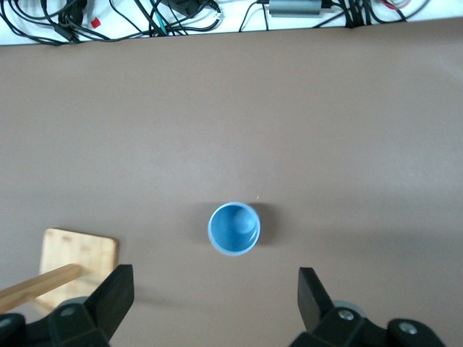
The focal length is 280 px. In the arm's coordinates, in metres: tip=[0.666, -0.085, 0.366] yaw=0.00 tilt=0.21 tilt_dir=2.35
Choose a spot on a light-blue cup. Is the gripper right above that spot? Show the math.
Light-blue cup: pixel (234, 229)
Where the gripper would land: (255, 225)
Gap right in the picture: about -0.047 m
Gap up in the picture: about -0.015 m
Picture right, in the arm's axes = (cos(yaw), sin(yaw)) = (cos(0.00), sin(0.00)) = (1.000, 0.000)
Picture up, in the arm's axes = (-sin(yaw), cos(yaw)) = (0.000, 1.000)
Move = gap right * picture right + gap up * picture up = -0.047 * (1.000, 0.000) + (-0.015) * (0.000, 1.000) = (-0.047, -0.015) m
Target = tip + move = (0.666, -0.085) + (-0.047, -0.015) = (0.619, -0.100) m
Distance to move = sqrt((-0.047)^2 + (-0.015)^2) = 0.049 m
Lined up (within 0.02 m)? 0.049 >= 0.02, so no
